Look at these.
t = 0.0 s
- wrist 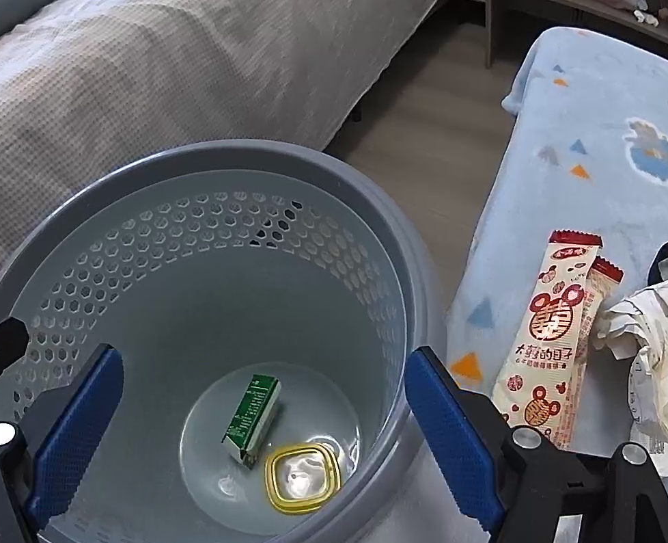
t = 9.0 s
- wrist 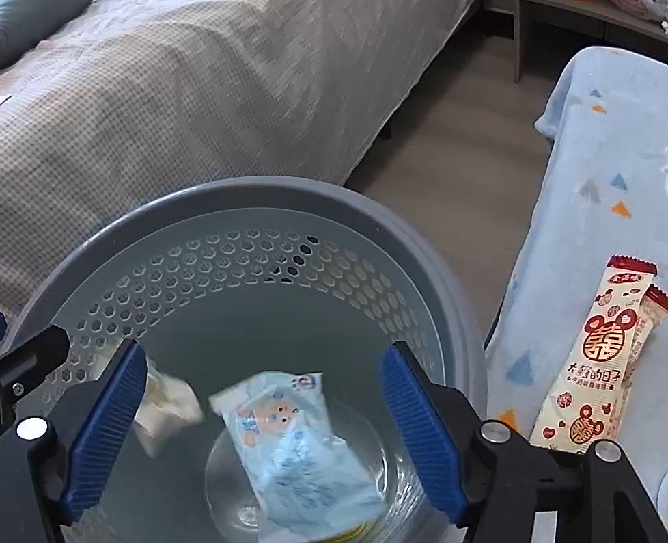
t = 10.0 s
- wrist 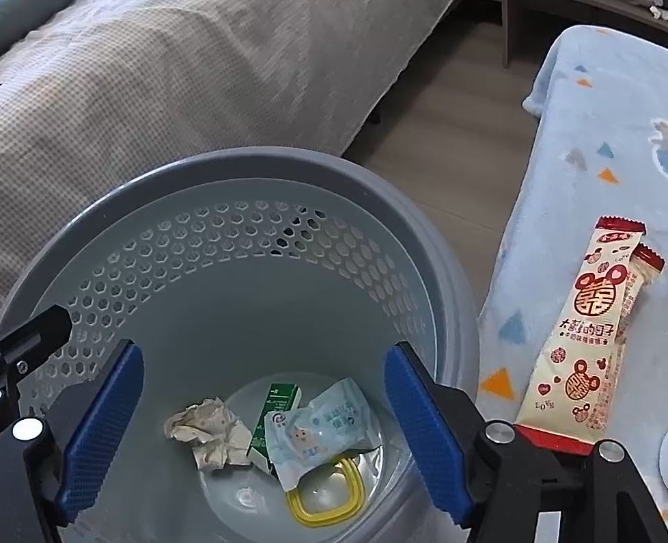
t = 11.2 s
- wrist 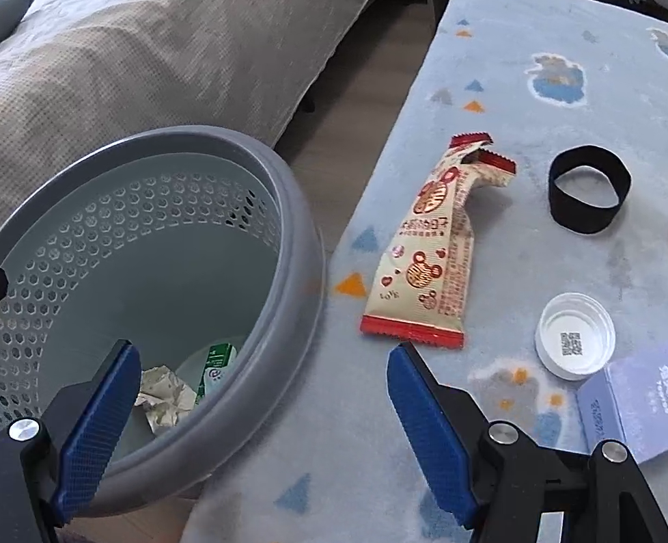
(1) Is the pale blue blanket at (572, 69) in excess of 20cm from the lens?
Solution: yes
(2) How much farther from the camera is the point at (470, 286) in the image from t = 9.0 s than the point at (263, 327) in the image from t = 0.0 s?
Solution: 36.6cm
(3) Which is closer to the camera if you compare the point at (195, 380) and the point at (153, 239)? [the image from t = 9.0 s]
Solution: the point at (153, 239)
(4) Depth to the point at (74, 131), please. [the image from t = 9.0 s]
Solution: 34.8cm
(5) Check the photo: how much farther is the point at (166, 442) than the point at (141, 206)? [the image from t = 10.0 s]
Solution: 8.9cm
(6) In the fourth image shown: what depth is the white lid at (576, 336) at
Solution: 17.5cm
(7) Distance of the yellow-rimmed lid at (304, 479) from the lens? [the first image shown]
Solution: 36.0cm
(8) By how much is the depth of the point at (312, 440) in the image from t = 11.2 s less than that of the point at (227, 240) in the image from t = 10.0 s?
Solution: 13.2cm
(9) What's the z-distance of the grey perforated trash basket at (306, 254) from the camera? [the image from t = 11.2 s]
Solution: 19.0cm
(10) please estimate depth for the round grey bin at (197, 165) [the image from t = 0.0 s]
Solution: 26.4cm
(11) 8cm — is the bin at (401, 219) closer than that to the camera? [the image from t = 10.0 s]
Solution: no
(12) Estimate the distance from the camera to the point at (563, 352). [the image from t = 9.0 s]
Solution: 18.7cm
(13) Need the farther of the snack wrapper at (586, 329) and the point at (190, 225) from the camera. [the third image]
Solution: the point at (190, 225)
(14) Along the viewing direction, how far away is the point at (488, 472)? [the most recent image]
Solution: 7.4cm
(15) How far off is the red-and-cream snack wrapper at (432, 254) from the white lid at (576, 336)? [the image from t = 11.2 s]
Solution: 8.3cm
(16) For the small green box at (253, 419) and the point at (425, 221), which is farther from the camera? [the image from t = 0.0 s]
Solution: the point at (425, 221)
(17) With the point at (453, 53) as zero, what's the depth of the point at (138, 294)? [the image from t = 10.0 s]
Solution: -91.3cm
